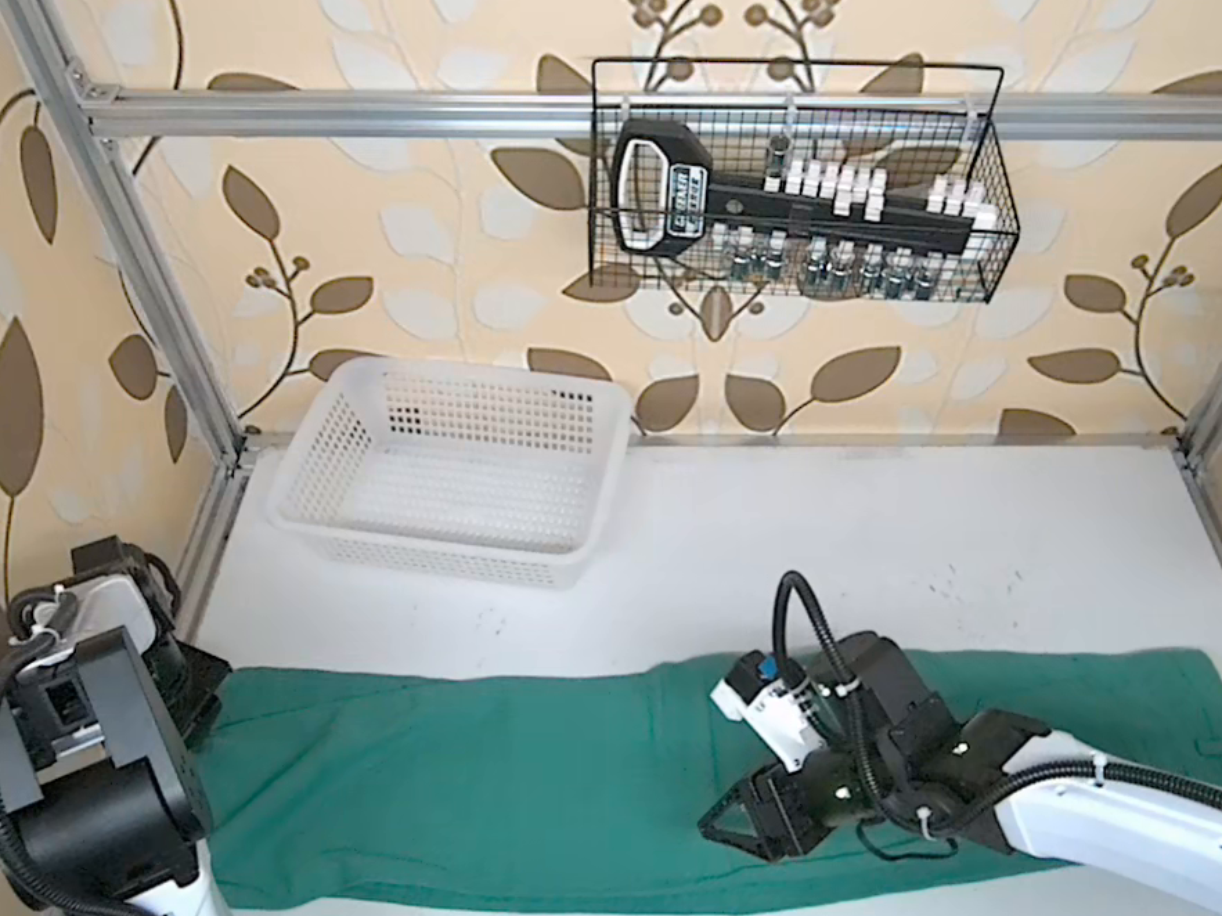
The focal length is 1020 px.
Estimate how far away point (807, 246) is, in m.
0.89
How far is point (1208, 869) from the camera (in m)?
0.50
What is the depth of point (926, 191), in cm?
83.4
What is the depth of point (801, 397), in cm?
122.2
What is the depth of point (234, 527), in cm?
116.5
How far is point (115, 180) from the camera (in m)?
0.98
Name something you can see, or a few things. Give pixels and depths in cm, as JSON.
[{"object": "white plastic mesh basket", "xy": [501, 476], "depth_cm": 119.2}, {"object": "black handled tool", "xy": [667, 202], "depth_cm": 87.0}]
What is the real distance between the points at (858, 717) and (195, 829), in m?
0.41
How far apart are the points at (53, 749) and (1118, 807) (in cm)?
58.7
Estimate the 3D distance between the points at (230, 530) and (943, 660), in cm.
79.6
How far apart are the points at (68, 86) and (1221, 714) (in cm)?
118.9
